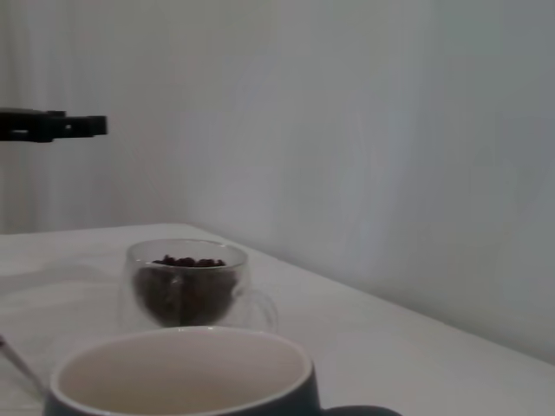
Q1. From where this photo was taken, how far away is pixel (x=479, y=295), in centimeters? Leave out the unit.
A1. 49.1

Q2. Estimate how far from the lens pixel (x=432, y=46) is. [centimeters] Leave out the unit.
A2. 49.3

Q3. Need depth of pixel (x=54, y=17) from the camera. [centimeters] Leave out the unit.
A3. 105.8

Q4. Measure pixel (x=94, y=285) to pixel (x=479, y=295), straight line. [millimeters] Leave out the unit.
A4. 388

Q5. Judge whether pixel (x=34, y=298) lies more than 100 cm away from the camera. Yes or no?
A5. no

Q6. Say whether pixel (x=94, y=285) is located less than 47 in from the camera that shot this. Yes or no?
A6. yes

